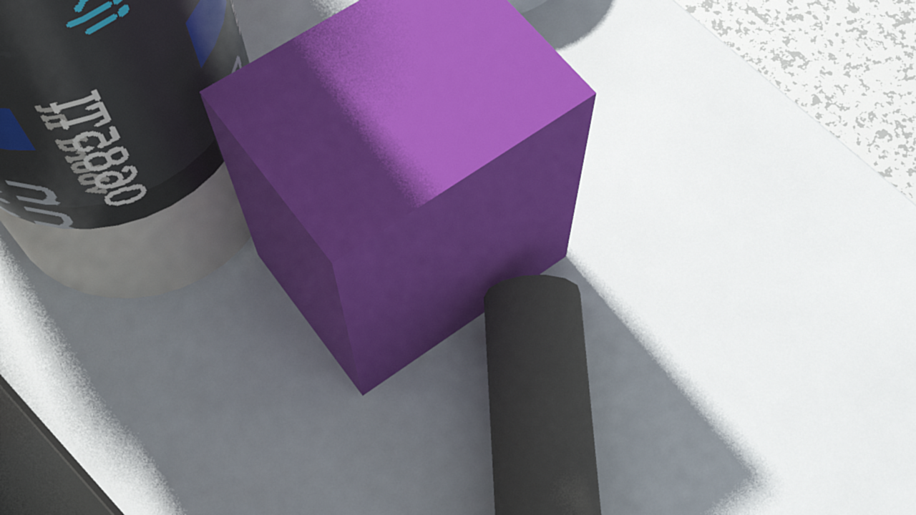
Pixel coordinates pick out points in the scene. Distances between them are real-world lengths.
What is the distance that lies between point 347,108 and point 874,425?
15.8 centimetres

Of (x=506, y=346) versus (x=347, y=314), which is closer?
(x=347, y=314)

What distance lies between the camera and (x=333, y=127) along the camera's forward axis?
0.238 meters

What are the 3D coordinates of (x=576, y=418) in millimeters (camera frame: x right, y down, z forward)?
(28, 38, 266)

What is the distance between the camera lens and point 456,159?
234 millimetres

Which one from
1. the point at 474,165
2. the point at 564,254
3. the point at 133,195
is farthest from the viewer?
the point at 564,254

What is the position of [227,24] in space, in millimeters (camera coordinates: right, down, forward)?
(-52, -53, 257)

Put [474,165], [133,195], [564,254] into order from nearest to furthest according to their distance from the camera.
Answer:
1. [474,165]
2. [133,195]
3. [564,254]

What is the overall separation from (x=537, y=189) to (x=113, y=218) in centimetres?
10.0

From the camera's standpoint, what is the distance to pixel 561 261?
0.310 metres

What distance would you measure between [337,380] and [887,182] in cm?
16.5

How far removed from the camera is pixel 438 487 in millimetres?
282

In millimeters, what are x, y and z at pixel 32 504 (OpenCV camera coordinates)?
(-103, 60, 272)

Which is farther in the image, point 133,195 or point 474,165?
point 133,195

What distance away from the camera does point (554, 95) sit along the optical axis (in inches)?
9.49

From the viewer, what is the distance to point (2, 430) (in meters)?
0.281

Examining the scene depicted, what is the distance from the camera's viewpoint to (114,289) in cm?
30.1

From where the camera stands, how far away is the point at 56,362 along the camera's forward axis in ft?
0.976

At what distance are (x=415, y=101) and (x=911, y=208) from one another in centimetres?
15.8

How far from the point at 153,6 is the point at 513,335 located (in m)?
0.113

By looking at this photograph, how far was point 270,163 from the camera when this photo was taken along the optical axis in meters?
0.234

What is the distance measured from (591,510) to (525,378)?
0.034 metres
